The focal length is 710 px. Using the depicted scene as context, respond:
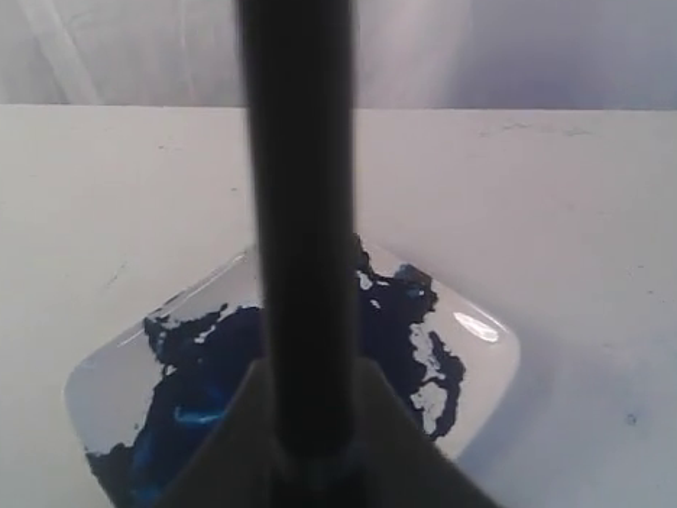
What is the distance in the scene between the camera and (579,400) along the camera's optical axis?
16.80 inches

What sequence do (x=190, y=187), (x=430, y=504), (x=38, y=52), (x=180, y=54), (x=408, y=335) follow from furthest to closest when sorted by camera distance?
(x=38, y=52) → (x=180, y=54) → (x=190, y=187) → (x=408, y=335) → (x=430, y=504)

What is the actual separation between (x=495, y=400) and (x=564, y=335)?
0.071 m

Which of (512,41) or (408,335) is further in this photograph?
(512,41)

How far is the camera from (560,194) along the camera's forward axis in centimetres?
56.8

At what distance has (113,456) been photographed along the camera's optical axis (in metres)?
0.446

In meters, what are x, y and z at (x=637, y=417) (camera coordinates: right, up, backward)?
(0.165, -0.090, -0.412)

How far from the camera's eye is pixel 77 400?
47.8cm

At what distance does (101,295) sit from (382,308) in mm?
240

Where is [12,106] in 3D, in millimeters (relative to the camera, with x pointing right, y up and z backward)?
(-423, 191, -903)

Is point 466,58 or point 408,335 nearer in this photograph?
point 408,335

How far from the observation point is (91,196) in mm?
700

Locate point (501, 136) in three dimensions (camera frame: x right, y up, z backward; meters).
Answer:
(0.146, 0.105, -0.645)

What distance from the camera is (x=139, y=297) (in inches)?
22.41

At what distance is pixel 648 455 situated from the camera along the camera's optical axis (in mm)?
394

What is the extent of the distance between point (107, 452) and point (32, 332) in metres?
0.163

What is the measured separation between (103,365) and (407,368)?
0.213m

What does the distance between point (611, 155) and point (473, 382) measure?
26.2 cm

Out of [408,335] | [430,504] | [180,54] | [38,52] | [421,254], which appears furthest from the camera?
[38,52]

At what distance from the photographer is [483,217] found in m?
0.564

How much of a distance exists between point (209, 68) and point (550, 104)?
404 mm

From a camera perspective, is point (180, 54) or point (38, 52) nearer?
point (180, 54)

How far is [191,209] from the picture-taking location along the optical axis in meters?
0.649
